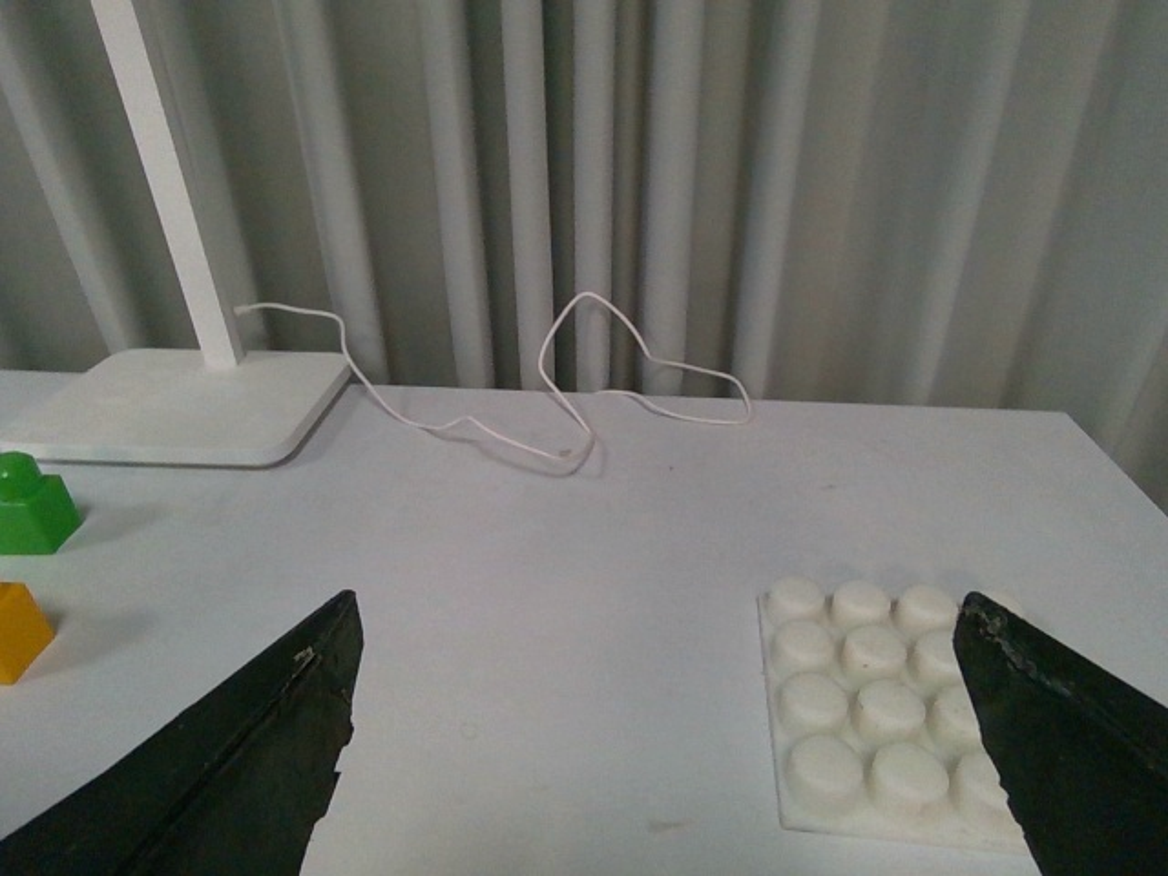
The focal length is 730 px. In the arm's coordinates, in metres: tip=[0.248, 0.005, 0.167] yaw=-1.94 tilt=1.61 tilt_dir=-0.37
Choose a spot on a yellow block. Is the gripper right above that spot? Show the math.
Yellow block: at (26, 630)
Spot straight below the gripper: below the image
Offset right in the image ≈ -0.285 m
Offset up in the image ≈ 0.189 m
Image right, in the arm's axes = (cos(yaw), sin(yaw)) = (cos(-1.94), sin(-1.94)) = (-0.361, -0.933)
Image up, in the arm's axes = (-sin(yaw), cos(yaw)) = (0.933, -0.361)
Move = offset right × image right + offset up × image up = -0.285 × (-0.361, -0.933) + 0.189 × (0.933, -0.361) = (0.279, 0.198) m
New position = tip + move = (0.248, 0.005) + (0.279, 0.198) = (0.527, 0.203) m
Distance to move = √(0.279² + 0.198²) = 0.342 m
Lined up (within 0.02 m)? 0.342 ≥ 0.02, so no
